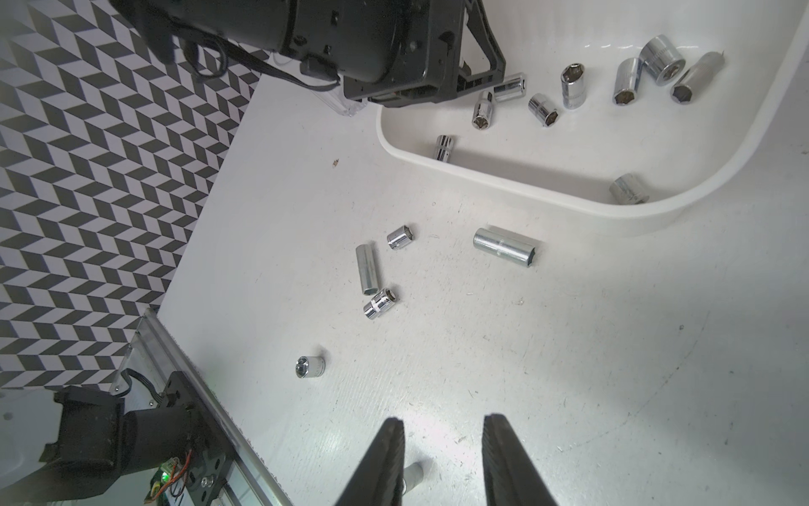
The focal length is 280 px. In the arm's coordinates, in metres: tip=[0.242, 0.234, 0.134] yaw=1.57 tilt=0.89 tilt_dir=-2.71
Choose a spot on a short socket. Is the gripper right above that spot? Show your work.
Short socket: pixel (411, 475)
Spot straight below the gripper: (507, 393)
Error right in the picture ≈ -0.074 m
Error up in the picture ≈ -0.055 m
Picture right, in the arm's axes = (cos(yaw), sin(yaw)) = (cos(1.57), sin(1.57)) = (0.001, 1.000)
Picture up, in the arm's axes = (-sin(yaw), cos(yaw)) = (-1.000, 0.001)
Move = error right * picture right + error up * picture up = -0.074 * (0.001, 1.000) + (-0.055) * (-1.000, 0.001) = (0.055, -0.074) m
Target = tip + move = (0.242, 0.234) + (0.055, -0.074) = (0.297, 0.160) m
Length of the move = sqrt(0.055^2 + (-0.074)^2) = 0.092 m
Lined up (within 0.02 m)? 0.092 >= 0.02, so no
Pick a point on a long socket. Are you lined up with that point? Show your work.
Long socket: pixel (505, 246)
Spot straight below the gripper: (507, 393)
Error right in the picture ≈ 0.010 m
Error up in the picture ≈ 0.098 m
Picture right, in the arm's axes = (cos(yaw), sin(yaw)) = (cos(1.57), sin(1.57)) = (0.001, 1.000)
Picture up, in the arm's axes = (-sin(yaw), cos(yaw)) = (-1.000, 0.001)
Move = error right * picture right + error up * picture up = 0.010 * (0.001, 1.000) + 0.098 * (-1.000, 0.001) = (-0.098, 0.010) m
Target = tip + move = (0.242, 0.234) + (-0.098, 0.010) = (0.144, 0.244) m
Length of the move = sqrt((-0.098)^2 + 0.010^2) = 0.099 m
Lined up (within 0.02 m)? 0.099 >= 0.02, so no
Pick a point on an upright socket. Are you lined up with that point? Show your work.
Upright socket: pixel (309, 367)
Spot straight below the gripper: (507, 393)
Error right in the picture ≈ -0.184 m
Error up in the picture ≈ 0.013 m
Picture right, in the arm's axes = (cos(yaw), sin(yaw)) = (cos(1.57), sin(1.57)) = (0.001, 1.000)
Picture up, in the arm's axes = (-sin(yaw), cos(yaw)) = (-1.000, 0.001)
Move = error right * picture right + error up * picture up = -0.184 * (0.001, 1.000) + 0.013 * (-1.000, 0.001) = (-0.013, -0.184) m
Target = tip + move = (0.242, 0.234) + (-0.013, -0.184) = (0.229, 0.050) m
Length of the move = sqrt((-0.013)^2 + (-0.184)^2) = 0.184 m
Lined up (within 0.02 m)? 0.184 >= 0.02, so no
